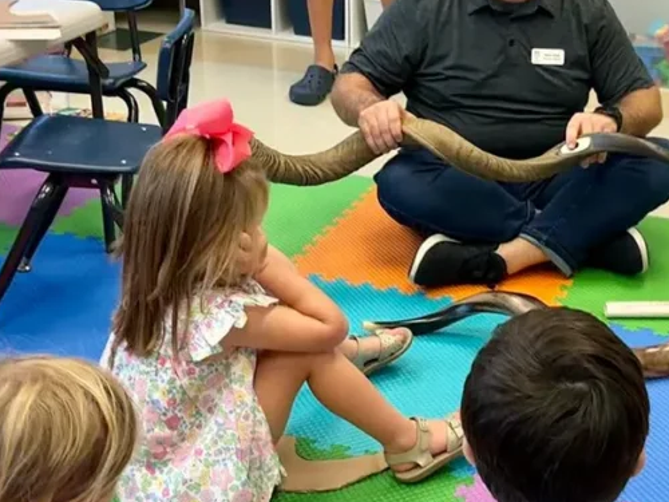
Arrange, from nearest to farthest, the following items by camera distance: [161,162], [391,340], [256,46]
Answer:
1. [161,162]
2. [391,340]
3. [256,46]

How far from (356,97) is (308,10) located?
179cm

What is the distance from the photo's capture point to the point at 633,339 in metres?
2.33

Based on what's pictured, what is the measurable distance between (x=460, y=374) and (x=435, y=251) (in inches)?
16.1

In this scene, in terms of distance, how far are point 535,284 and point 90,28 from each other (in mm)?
1150

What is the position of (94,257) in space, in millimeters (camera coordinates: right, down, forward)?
(-579, 17, 2759)

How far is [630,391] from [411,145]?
5.12 feet

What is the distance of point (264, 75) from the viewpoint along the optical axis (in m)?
4.24

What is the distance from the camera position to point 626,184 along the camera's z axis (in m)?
2.50

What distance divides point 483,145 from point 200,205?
1175 millimetres

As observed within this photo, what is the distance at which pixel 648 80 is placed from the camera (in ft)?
8.60

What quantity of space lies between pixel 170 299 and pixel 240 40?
325 centimetres

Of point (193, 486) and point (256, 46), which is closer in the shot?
point (193, 486)

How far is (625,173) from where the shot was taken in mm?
2502

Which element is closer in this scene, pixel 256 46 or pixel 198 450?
pixel 198 450

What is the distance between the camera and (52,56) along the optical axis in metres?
3.07

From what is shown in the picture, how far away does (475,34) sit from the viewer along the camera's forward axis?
2577 millimetres

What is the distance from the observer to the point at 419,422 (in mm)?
1914

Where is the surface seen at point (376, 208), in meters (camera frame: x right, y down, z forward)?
(0.12, -0.12, 3.02)

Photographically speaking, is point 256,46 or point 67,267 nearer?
point 67,267

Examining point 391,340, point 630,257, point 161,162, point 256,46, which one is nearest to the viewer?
point 161,162

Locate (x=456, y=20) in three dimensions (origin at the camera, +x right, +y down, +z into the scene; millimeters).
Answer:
(289, -542, 2579)

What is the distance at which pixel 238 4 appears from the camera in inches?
191
